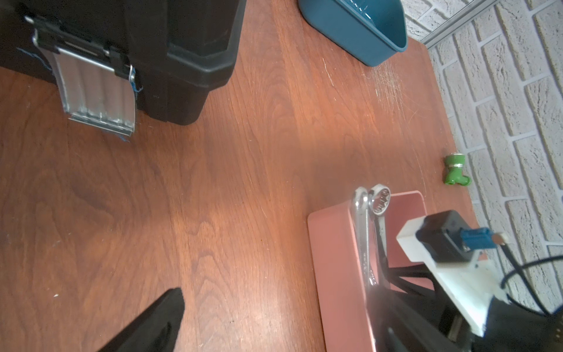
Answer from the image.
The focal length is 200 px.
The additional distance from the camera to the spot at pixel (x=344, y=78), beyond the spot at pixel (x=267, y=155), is 11.8 centimetres.
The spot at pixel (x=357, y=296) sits 21.2 centimetres from the camera.
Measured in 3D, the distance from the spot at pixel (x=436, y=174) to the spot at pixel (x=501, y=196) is 24.9 centimetres.
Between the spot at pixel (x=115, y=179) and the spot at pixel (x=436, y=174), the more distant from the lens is the spot at pixel (x=436, y=174).
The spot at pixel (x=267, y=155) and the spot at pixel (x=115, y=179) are 16.2 centimetres apart.
